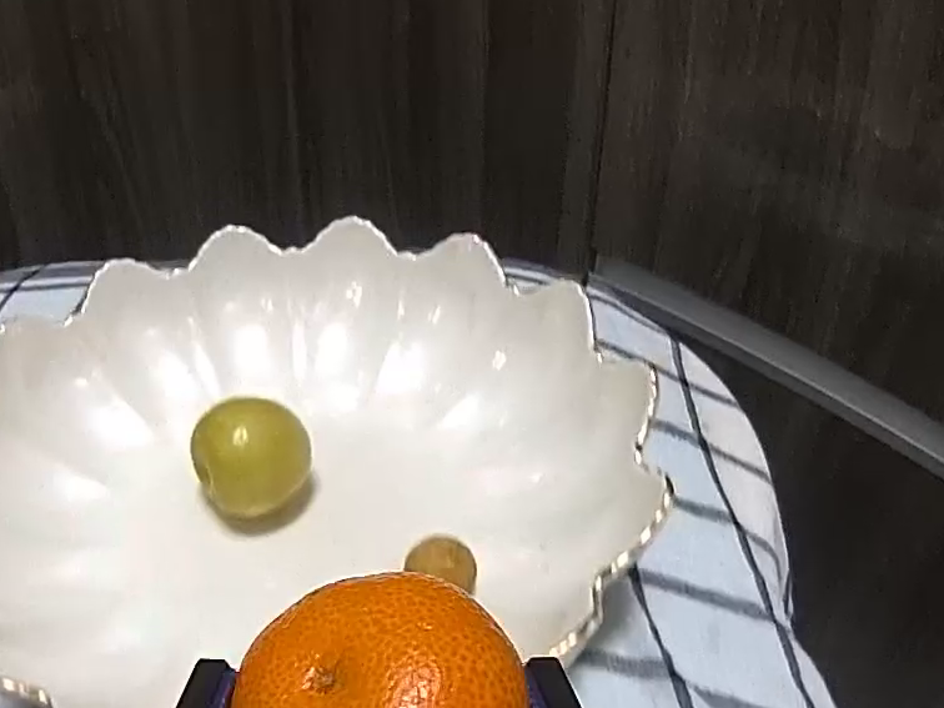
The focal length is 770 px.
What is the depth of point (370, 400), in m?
0.365
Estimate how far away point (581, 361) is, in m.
0.306
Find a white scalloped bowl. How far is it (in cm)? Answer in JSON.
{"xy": [458, 401], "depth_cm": 35.1}
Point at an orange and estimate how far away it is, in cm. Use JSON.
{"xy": [381, 704], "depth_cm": 9.7}
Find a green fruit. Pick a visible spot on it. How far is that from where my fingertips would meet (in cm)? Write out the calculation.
Where the fingertips would meet: at (386, 679), depth: about 12.9 cm
Green fruit: at (250, 446), depth: about 28.8 cm
Ahead = object depth - fingertip depth = 28.8 - 12.9 = 15.9 cm
Right of the fingertips: about -5.0 cm
Down from the fingertips: about -4.4 cm
Total distance = sqrt(ahead^2 + right^2 + down^2) = sqrt(15.9^2 + (-5.0)^2 + (-4.4)^2) = 17.2 cm
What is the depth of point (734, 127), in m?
0.449
